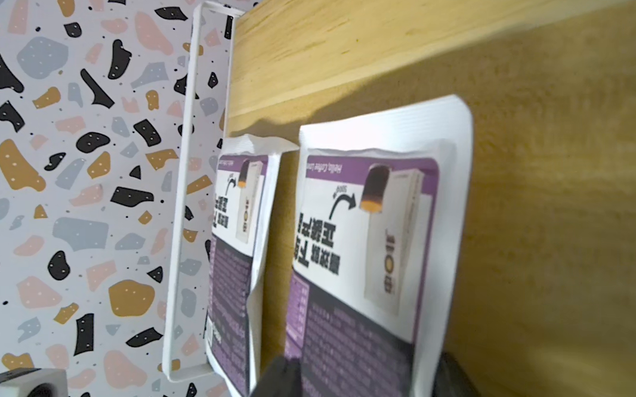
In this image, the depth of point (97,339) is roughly 67.8cm.
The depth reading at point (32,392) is 28.5cm.
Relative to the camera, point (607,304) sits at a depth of 7.3cm.
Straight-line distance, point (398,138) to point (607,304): 5.8cm.
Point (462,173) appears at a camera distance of 9.0cm.
